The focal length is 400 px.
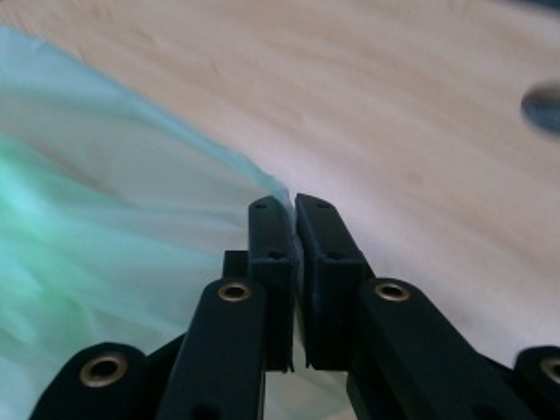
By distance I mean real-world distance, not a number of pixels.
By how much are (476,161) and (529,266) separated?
74 millimetres

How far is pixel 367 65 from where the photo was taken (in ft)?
1.06

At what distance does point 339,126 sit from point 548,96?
14.3 centimetres

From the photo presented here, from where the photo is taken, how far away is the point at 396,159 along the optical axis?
280mm

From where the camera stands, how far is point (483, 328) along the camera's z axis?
0.733 feet

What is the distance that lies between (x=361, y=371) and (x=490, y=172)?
0.23 meters

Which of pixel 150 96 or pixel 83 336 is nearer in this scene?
pixel 83 336

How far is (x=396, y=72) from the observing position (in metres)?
0.32

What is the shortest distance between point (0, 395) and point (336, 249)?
0.23 metres

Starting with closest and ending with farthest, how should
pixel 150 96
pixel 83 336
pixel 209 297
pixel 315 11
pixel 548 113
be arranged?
pixel 209 297, pixel 83 336, pixel 548 113, pixel 150 96, pixel 315 11

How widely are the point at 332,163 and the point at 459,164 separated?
82mm

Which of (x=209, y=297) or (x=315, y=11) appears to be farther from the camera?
(x=315, y=11)

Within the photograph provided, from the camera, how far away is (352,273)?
0.08 meters

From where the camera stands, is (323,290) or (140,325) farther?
(140,325)

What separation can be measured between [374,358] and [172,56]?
0.35 meters

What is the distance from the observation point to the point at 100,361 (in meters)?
0.06

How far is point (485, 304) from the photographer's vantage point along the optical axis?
0.23 m

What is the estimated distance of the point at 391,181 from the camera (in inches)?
10.71

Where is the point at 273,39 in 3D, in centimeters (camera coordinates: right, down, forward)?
(-0.6, -14.9, 35.0)

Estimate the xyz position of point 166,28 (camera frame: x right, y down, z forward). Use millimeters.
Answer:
(-109, -175, 377)

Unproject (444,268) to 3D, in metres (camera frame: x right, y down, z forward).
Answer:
(0.096, 0.034, 0.241)

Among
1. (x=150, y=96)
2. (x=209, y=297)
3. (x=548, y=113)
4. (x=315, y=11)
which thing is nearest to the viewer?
(x=209, y=297)

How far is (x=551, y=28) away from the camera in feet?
1.05
